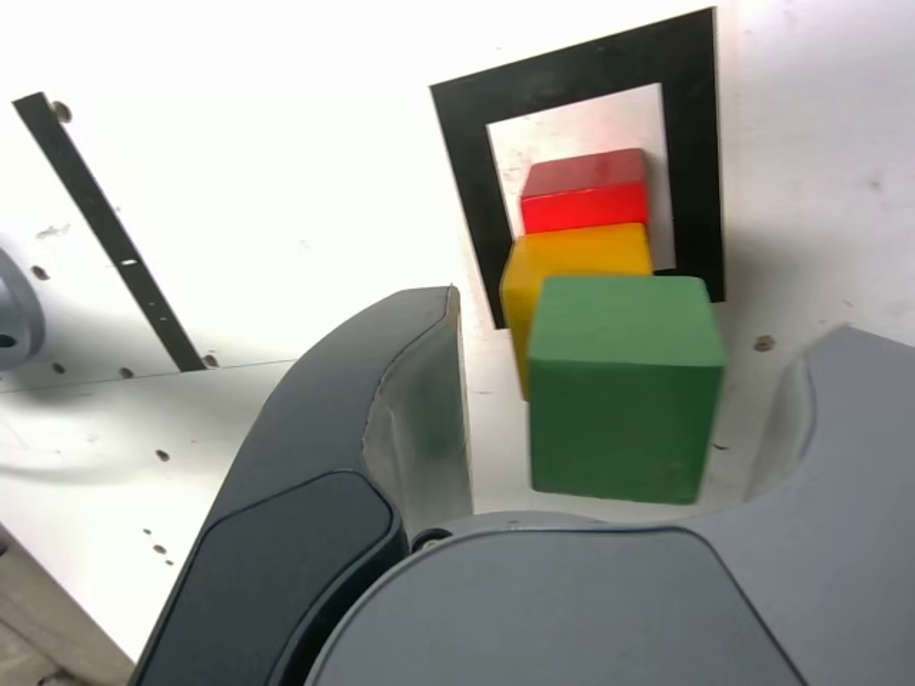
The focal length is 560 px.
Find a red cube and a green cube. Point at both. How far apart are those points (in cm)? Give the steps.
Red cube: at (598, 189), depth ≈ 17.3 cm
Green cube: at (595, 410), depth ≈ 11.7 cm
Gap across the image ≈ 6.4 cm
Depth gap = 17.3 − 11.7 = 5.6 cm
Total distance = √(gap across the image² + depth gap²) = √(6.4² + 5.6²) = 8.5 cm
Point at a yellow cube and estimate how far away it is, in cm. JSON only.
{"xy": [605, 250], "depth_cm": 16.3}
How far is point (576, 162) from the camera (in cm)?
20.1
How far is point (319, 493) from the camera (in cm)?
7.2
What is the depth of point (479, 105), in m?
0.205
